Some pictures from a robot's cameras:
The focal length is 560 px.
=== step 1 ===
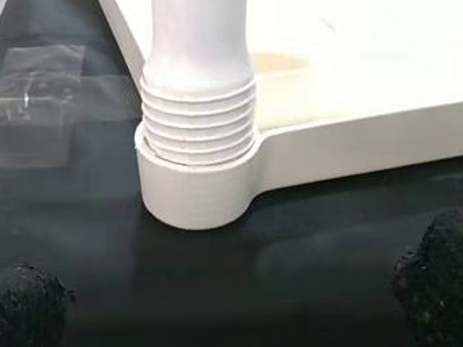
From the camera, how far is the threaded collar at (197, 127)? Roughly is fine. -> It's about 216 mm away.
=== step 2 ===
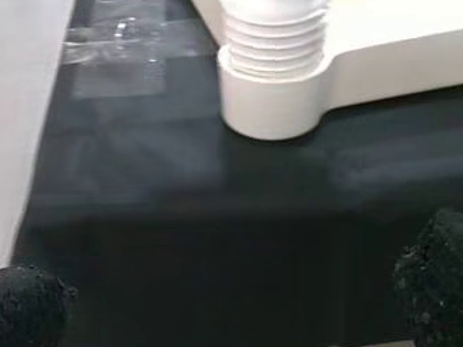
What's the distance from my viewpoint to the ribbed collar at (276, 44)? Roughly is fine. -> The depth is 255 mm.
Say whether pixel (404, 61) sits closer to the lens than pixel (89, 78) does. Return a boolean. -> True
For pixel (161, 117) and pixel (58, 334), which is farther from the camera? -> pixel (161, 117)
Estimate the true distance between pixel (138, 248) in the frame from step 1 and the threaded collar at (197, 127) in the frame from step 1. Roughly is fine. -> Best guess: 64 mm.
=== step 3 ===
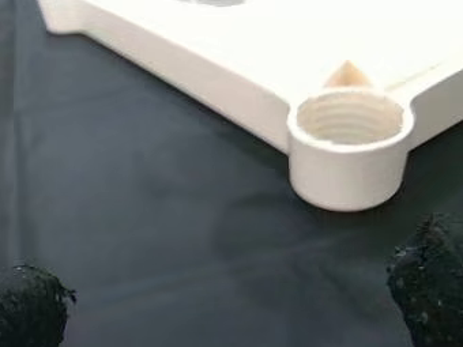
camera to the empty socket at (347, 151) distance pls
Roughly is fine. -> Around 238 mm.
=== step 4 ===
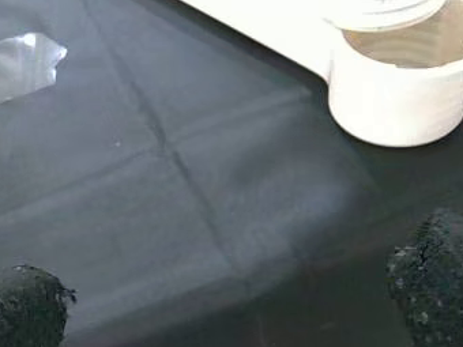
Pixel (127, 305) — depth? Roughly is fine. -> Around 183 mm.
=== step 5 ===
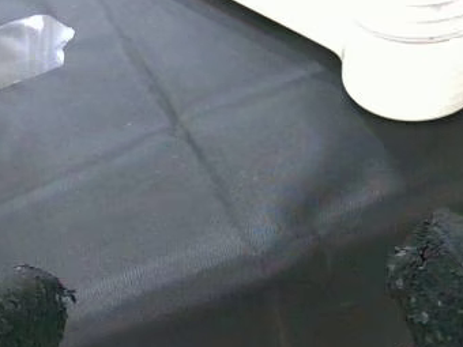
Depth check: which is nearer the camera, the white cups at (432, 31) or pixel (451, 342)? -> That's pixel (451, 342).
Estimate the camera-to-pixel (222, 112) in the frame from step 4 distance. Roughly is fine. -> It's about 245 mm away.
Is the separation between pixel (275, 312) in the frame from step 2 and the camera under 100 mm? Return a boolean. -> False
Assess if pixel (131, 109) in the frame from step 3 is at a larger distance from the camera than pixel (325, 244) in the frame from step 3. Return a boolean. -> True
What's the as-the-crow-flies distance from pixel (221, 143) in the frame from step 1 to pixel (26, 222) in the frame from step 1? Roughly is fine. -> Roughly 101 mm.
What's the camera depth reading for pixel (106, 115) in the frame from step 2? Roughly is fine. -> The depth is 313 mm.
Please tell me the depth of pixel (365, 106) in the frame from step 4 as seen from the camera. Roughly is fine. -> 212 mm from the camera.
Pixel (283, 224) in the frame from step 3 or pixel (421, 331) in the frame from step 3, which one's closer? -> I'd say pixel (421, 331) in the frame from step 3.
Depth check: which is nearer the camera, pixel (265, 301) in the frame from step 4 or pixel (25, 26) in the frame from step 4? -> That's pixel (265, 301) in the frame from step 4.
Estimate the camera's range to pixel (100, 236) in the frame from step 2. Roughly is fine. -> I'd say 248 mm.
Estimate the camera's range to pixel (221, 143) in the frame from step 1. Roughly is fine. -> Close to 224 mm.
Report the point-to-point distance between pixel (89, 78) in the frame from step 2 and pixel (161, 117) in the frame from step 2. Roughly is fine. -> Close to 69 mm.
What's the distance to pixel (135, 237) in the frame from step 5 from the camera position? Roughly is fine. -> It's 195 mm away.
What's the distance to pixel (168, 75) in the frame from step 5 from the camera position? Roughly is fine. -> 254 mm, roughly.
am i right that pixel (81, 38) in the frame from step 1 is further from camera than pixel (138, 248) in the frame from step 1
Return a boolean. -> True
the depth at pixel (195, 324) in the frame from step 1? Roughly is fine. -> It's about 216 mm away.
